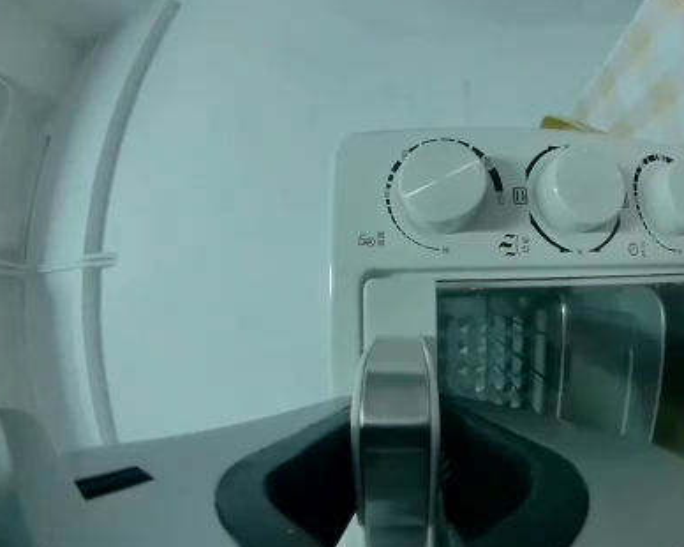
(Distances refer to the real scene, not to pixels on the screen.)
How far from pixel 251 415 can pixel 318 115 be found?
0.714m

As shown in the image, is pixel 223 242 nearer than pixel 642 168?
No

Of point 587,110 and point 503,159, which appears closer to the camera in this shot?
point 503,159

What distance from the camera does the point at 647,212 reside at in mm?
73

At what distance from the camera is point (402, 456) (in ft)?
0.257

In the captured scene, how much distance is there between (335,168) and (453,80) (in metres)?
0.552

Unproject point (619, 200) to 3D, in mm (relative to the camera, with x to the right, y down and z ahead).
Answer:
(111, -31, 70)

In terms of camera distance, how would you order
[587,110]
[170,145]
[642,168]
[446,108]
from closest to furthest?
[642,168]
[587,110]
[446,108]
[170,145]

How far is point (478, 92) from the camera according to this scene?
445 millimetres

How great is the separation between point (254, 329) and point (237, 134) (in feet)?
1.610

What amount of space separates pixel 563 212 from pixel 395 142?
0.084m

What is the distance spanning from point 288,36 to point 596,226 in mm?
915

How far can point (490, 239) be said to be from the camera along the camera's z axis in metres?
0.101

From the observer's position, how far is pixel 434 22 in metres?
0.485

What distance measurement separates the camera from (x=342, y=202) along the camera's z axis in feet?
0.412

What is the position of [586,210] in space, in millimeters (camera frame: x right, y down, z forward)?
(97, -26, 77)

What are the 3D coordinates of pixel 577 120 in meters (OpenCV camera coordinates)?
(0.313, -0.216, 0.244)

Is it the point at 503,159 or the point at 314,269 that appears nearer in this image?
the point at 503,159

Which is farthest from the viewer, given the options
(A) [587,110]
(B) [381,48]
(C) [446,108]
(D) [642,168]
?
(B) [381,48]

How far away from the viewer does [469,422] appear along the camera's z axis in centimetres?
7.3

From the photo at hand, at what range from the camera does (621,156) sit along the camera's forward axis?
0.080 metres

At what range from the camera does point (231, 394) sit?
619mm

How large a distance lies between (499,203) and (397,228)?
47 millimetres
